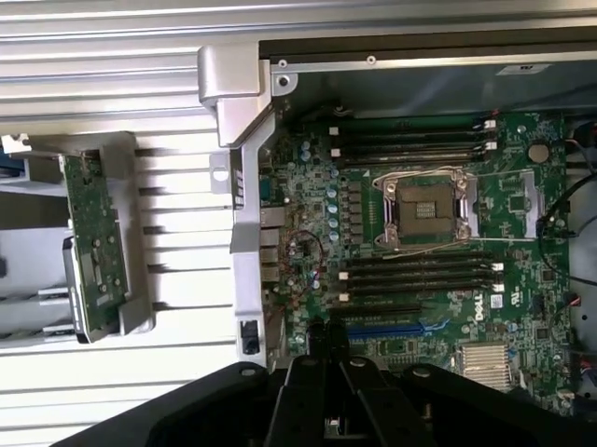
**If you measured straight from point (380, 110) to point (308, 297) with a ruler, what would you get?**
The real-world distance between point (380, 110) and point (308, 297) is approximately 19.1 centimeters.

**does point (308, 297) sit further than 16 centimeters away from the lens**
Yes

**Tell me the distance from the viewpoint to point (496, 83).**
Point (496, 83) is at a depth of 26.3 centimeters.

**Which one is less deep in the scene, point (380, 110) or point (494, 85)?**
Measured from the camera, the closer of point (380, 110) and point (494, 85) is point (494, 85).

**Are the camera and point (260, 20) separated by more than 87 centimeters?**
No

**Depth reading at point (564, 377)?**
In camera coordinates, point (564, 377) has a depth of 36.3 centimeters.

